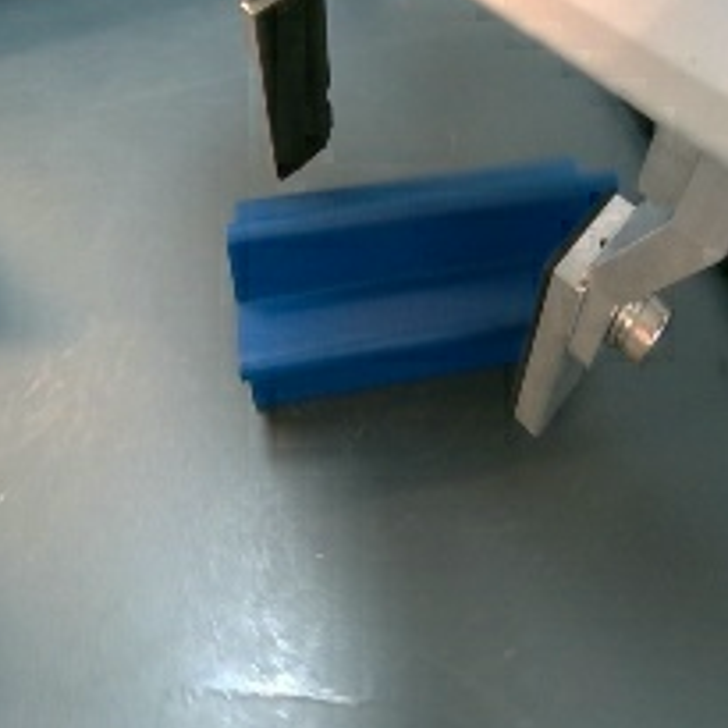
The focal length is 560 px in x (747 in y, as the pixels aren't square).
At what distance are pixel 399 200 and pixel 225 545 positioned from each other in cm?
8.1

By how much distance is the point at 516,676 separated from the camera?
0.131m

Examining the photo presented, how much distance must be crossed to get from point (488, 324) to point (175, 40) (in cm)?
16.7

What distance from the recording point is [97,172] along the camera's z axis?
0.198 m

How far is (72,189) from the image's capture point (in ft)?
0.639

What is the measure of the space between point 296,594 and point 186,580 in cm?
2.8

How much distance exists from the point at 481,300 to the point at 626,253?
5.0 centimetres

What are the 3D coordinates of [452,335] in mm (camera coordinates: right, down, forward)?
(22, -5, 140)

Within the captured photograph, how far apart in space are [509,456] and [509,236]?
0.046m

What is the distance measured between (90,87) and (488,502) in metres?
0.189

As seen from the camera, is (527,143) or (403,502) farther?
(527,143)

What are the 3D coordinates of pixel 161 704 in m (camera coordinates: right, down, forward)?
(-0.047, 0.059, 0.129)

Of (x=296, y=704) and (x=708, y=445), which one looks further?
(x=708, y=445)

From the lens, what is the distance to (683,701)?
12.9 centimetres

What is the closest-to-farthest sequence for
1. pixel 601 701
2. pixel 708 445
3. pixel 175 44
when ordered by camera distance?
pixel 601 701 → pixel 708 445 → pixel 175 44

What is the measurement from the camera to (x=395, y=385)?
163 millimetres

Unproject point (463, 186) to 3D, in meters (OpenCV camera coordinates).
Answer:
(0.027, -0.036, 0.151)

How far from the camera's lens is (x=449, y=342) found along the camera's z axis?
0.141 metres

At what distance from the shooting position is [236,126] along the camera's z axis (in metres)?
0.208

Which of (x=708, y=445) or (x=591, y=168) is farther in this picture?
(x=591, y=168)

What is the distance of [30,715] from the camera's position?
0.128 metres

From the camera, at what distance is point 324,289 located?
0.146 m

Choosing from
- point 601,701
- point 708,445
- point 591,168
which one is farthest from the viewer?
point 591,168
